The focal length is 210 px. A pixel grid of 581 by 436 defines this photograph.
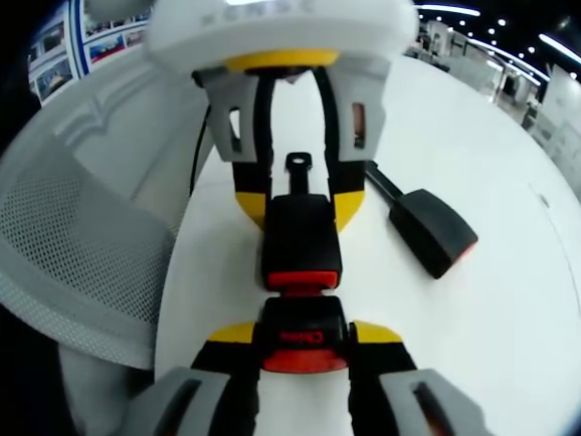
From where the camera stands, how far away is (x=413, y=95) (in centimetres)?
40.9

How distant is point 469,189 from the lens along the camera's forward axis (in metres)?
0.200

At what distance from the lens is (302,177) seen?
202mm

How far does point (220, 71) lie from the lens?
8.0 cm

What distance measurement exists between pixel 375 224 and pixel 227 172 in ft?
0.542

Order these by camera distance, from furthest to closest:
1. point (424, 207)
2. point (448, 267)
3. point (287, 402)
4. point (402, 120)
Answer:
point (402, 120) → point (424, 207) → point (448, 267) → point (287, 402)

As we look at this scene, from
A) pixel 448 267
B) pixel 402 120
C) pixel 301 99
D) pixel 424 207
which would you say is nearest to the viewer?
pixel 448 267

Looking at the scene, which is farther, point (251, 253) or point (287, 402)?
point (251, 253)

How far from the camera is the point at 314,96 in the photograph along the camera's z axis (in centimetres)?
36.5

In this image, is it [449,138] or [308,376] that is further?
[449,138]

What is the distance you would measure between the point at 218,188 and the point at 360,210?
144mm

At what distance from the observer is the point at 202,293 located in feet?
0.476

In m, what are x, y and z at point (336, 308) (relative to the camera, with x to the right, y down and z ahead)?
(0.026, 0.051, 0.110)

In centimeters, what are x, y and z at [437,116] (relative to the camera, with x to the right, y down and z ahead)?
(31.2, -22.5, 33.7)

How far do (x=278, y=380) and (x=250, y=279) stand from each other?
0.076m

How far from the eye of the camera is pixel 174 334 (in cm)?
12.5

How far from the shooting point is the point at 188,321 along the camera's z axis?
131 mm

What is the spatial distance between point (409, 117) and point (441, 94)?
359 millimetres

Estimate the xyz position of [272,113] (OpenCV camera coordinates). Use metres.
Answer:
(-0.030, -0.175, 0.322)

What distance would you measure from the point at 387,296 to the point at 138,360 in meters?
0.199

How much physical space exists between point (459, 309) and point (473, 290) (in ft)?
0.089

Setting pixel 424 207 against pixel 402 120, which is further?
pixel 402 120

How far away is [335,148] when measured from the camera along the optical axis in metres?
0.112
